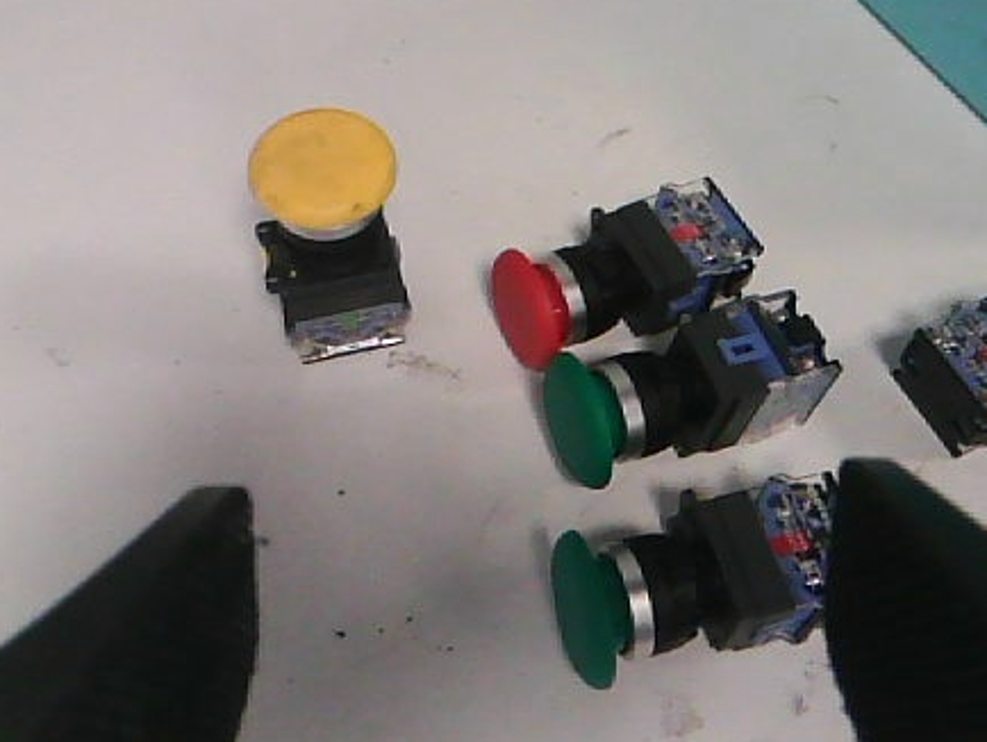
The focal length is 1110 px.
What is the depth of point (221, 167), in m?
0.362
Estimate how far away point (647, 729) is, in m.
0.280
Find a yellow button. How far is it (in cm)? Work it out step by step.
Position in the image: (324, 165)
Edges: (249, 170), (394, 170)
Size in the image = 394 - 249 = 145 px
Real size ~ 3.5 cm
Distance = focal length * real size / size in the image = 1110 * 3.5 / 145 = 26.8 cm
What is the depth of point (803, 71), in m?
0.411
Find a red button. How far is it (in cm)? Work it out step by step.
Position in the image: (531, 306)
Edges: (509, 251), (550, 360)
Size in the image = sqrt((550 - 509)**2 + (360 - 251)**2) = 116 px
Real size ~ 3.3 cm
Distance = focal length * real size / size in the image = 1110 * 3.3 / 116 = 31.6 cm
